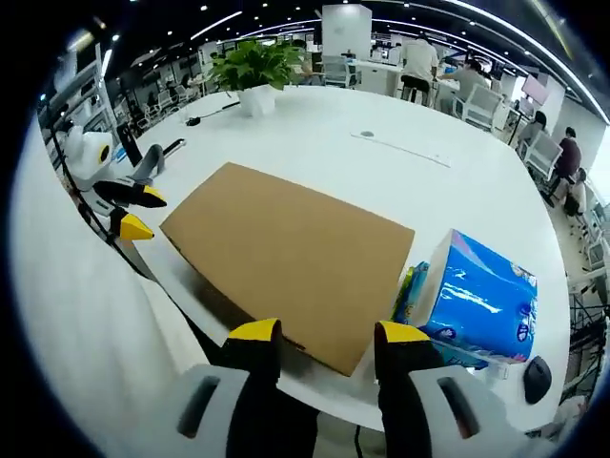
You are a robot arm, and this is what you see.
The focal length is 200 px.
How far is the potted plant at 253,72 from me, looking through this camera?
1) 23 cm
2) 50 cm
3) 33 cm
4) 15 cm
-> 2
Tell me how far into the scene the surface at 172,217 sits, measured from the camera.
1) 23 cm
2) 16 cm
-> 1
does the shoe box at 290,253 exceed 38 cm in distance from the camera
1) Yes
2) No
-> 2
What is the true 3D distance from the surface at 164,283 to the potted plant at 253,72?
1) 43 cm
2) 68 cm
-> 2
Is the surface at 263,177 more in the foreground than the surface at 320,323?
1) Yes
2) No
-> 2
Am I right that the surface at 164,283 is closer to the camera than the surface at 337,296, or not?
1) Yes
2) No
-> 2
How much distance separates the camera from the surface at 355,195?
1) 22 cm
2) 13 cm
3) 8 cm
4) 37 cm
-> 4
